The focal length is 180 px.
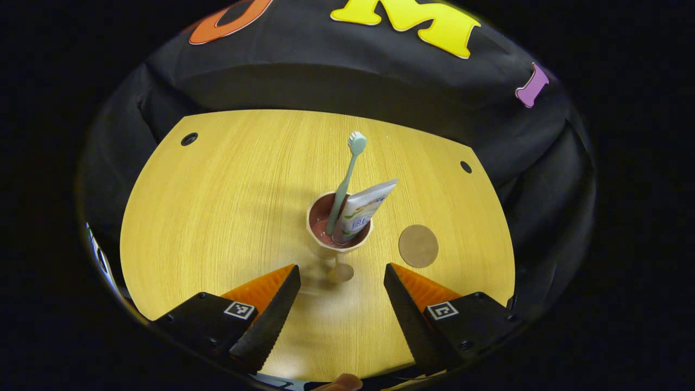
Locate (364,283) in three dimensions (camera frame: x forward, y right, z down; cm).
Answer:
(23.5, 2.8, 14.3)

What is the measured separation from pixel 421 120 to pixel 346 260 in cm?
47.9

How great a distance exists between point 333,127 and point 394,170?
197 mm

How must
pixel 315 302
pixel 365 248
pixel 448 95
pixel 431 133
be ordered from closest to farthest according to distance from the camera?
pixel 315 302 → pixel 365 248 → pixel 448 95 → pixel 431 133

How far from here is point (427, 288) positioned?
0.322ft

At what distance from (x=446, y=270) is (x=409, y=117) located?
0.461m

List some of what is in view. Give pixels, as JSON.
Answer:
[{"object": "toothbrush", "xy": [346, 176]}, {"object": "toothpaste", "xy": [361, 210]}, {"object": "small handle stub", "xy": [341, 271]}]

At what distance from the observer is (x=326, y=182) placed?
1.039 feet

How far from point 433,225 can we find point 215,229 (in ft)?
1.315

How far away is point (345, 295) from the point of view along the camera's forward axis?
8.65 inches

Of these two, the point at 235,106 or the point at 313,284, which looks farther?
the point at 235,106

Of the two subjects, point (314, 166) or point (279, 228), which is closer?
point (279, 228)

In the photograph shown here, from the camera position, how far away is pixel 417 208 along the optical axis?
329 mm

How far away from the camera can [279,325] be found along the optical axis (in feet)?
0.266

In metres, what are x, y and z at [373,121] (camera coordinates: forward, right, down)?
(0.460, 0.080, -0.263)

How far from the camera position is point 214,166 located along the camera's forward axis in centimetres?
27.4

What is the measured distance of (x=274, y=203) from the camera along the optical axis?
0.271 metres

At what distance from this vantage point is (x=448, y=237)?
0.309m
